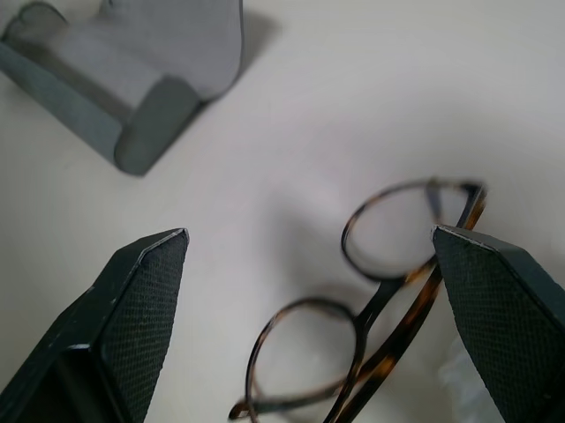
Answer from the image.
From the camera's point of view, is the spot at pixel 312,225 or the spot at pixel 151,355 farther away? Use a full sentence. Between the spot at pixel 151,355 and the spot at pixel 312,225, the one lying at greater depth is the spot at pixel 312,225.
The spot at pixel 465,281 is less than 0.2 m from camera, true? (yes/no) Yes
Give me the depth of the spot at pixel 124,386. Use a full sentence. From the viewpoint of this photo, the spot at pixel 124,386 is 0.061 m away.
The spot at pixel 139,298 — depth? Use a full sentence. The range from the camera to the spot at pixel 139,298 is 0.068 m.
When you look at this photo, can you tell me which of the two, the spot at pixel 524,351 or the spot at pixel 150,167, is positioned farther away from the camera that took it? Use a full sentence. Measured from the camera, the farther of the spot at pixel 524,351 and the spot at pixel 150,167 is the spot at pixel 150,167.
